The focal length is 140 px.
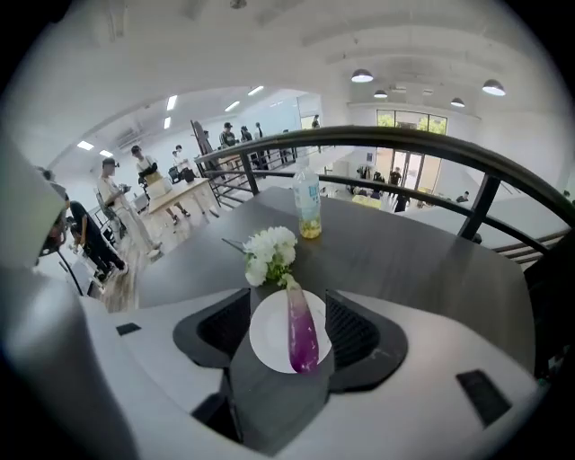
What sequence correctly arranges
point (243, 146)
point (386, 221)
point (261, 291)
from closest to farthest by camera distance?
1. point (261, 291)
2. point (386, 221)
3. point (243, 146)

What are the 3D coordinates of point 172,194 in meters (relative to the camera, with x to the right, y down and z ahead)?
(-1.466, -0.426, 1.431)

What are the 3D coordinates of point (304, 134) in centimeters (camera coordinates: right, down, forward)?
(7.9, -43.5, 56.2)

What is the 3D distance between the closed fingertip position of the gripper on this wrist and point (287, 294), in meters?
0.182

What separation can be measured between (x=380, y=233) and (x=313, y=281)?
0.250 meters

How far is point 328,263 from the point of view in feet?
1.045

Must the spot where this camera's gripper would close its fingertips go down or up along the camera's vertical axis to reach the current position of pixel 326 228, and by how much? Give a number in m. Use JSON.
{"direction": "up", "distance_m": 0.050}

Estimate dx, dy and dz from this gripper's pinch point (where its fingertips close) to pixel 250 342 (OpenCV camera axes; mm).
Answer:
(-62, 163, 100)

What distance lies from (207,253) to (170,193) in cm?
186.3

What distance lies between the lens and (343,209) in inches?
18.77

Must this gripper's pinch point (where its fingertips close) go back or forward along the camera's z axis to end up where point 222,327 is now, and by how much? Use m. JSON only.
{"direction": "back", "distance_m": 0.049}

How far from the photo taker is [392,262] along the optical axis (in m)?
0.276

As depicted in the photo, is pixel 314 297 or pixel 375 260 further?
pixel 375 260

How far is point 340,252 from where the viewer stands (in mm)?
336

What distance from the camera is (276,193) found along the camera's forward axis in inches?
27.28

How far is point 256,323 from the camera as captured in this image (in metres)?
0.230

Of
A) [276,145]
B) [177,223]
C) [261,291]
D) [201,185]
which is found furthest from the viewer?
[177,223]

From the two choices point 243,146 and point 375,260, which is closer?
point 375,260

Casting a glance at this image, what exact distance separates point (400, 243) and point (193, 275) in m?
0.607

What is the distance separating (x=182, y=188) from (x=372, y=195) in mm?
6122

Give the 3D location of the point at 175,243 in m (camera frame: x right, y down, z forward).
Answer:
(-2.113, 0.293, 2.164)

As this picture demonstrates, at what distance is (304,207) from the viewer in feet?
1.092

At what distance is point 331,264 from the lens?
31.5 centimetres

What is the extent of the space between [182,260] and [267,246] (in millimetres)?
365

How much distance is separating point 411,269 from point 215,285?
49.3cm

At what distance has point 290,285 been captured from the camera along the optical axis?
270 mm

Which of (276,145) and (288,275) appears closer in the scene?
(288,275)
